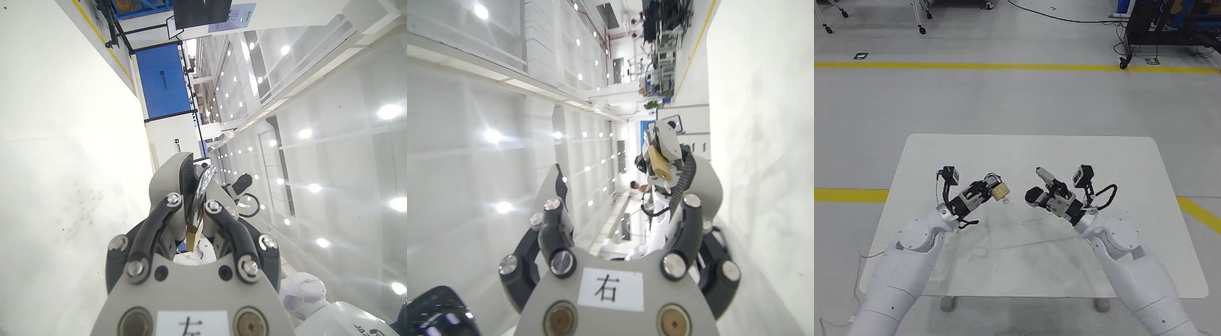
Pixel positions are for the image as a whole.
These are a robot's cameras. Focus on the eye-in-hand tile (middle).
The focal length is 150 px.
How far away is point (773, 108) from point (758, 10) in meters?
0.178

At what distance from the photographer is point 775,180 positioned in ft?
0.801

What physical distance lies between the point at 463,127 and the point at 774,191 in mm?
3890

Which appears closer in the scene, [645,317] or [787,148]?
[645,317]

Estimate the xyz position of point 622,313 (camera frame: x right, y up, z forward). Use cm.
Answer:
(0.3, -5.6, 5.2)

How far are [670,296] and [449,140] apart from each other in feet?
12.159

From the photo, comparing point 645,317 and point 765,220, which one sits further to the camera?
point 765,220

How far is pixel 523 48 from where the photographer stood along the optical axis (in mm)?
3916

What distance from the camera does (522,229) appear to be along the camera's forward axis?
3.889m

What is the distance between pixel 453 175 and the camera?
2.441 m

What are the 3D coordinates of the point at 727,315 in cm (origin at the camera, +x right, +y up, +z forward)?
(30.7, -42.8, 37.5)

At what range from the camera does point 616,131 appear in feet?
27.500

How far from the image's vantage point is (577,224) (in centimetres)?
570.1

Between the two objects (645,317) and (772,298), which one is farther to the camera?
(772,298)

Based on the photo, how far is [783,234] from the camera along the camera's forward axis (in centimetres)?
22.5

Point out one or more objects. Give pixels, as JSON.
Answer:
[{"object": "brass padlock", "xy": [657, 162]}]

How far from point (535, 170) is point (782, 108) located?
443.5 centimetres

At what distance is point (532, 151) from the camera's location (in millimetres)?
3884
